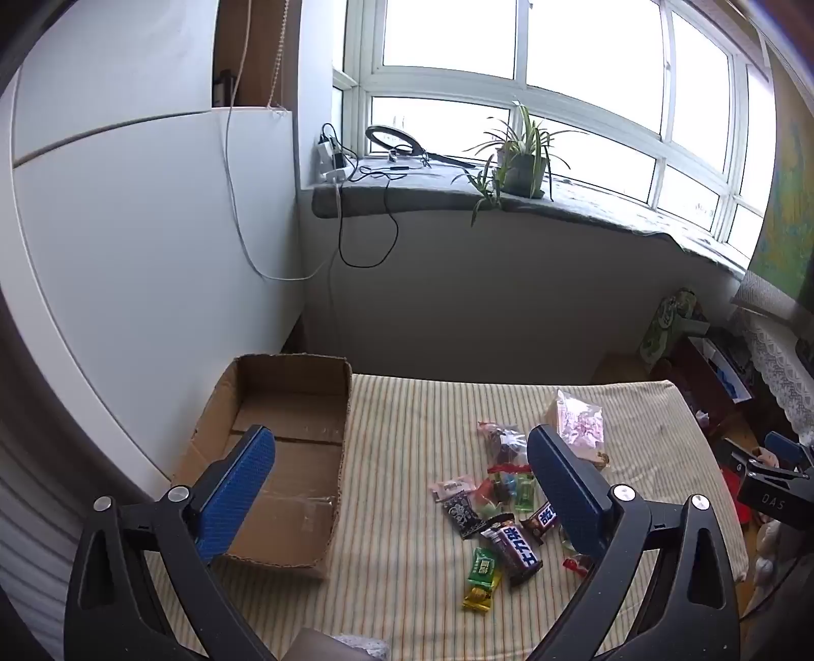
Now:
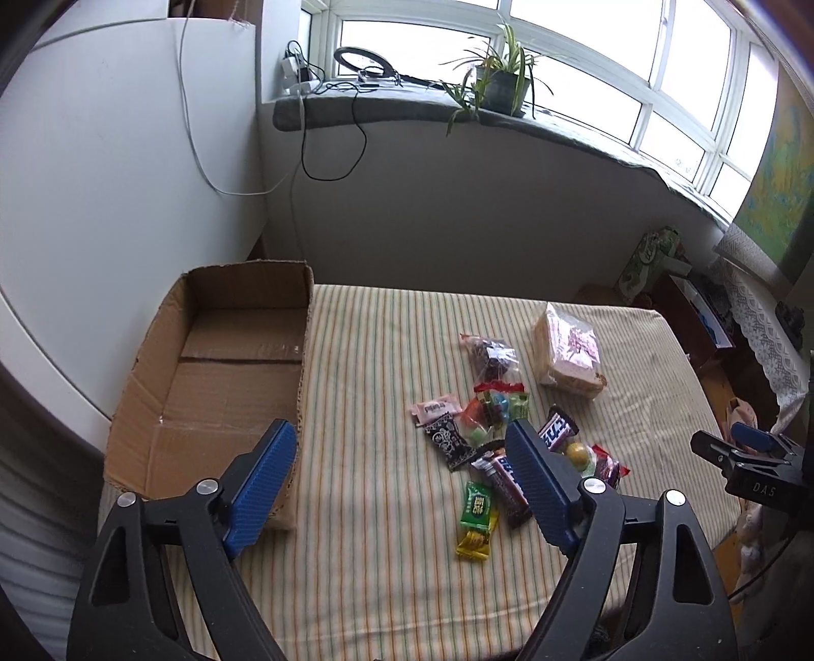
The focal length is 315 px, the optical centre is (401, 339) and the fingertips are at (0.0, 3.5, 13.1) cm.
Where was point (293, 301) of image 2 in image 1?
[333, 389]
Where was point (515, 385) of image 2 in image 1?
[524, 466]
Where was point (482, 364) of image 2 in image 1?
[495, 449]
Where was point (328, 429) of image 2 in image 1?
[361, 502]
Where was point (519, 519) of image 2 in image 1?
[519, 580]
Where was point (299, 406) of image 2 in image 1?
[339, 483]
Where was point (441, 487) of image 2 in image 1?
[454, 552]
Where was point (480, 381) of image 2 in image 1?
[493, 463]
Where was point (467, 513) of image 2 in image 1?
[474, 573]
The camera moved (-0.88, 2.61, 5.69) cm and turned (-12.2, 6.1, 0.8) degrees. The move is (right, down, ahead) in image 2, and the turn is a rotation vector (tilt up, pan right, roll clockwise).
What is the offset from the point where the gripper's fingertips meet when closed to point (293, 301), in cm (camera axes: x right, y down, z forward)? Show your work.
Same point in image 1: (333, 389)
Lens distortion: too large to triangulate
Depth ≈ 34.4 cm
Right of the camera ≈ -12.4 cm
Down from the camera ≈ -4.3 cm
From the fingertips = (right, down, depth) − fingertips = (-12.4, -4.3, 34.4) − (0.0, 3.5, 13.1) = (-12.4, -7.8, 21.3) cm
If I closed now, would that point be between the fingertips? no
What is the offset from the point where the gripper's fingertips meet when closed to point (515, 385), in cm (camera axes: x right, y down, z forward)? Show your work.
Same point in image 1: (524, 466)
Lens distortion: too large to triangulate
Depth ≈ 29.9 cm
Right of the camera ≈ 11.5 cm
Down from the camera ≈ 4.6 cm
From the fingertips = (right, down, depth) − fingertips = (11.5, 4.6, 29.9) − (0.0, 3.5, 13.1) = (11.5, 1.1, 16.8) cm
If I closed now, would that point be between the fingertips? no
